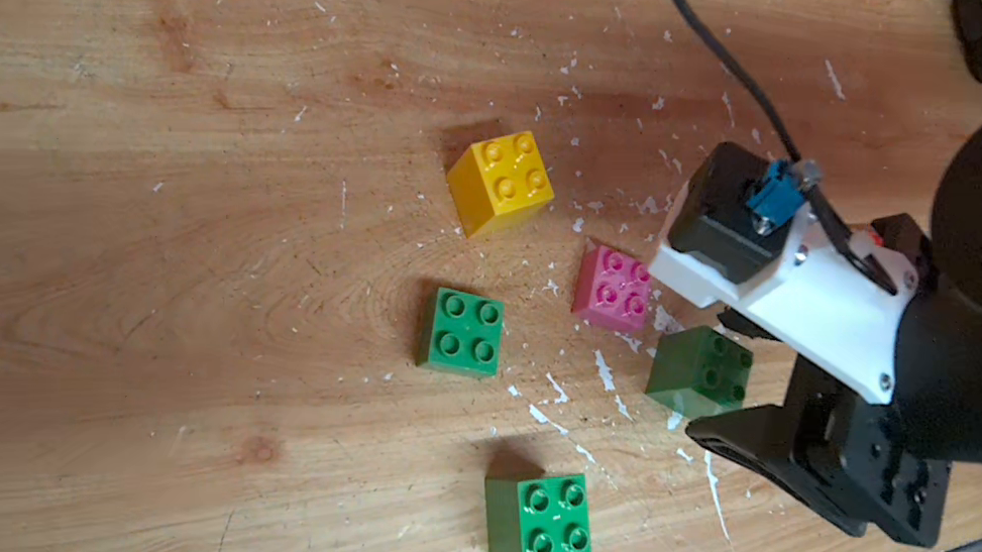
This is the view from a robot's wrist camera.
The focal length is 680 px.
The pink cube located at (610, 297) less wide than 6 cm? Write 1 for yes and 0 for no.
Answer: 1
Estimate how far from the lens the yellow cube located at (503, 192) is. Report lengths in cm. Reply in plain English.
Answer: Estimated at 29.5 cm.
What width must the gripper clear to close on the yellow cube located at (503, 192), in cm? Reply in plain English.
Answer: About 4.5 cm across.
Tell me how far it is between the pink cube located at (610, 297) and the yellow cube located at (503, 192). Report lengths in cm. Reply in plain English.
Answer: I get 7.5 cm.
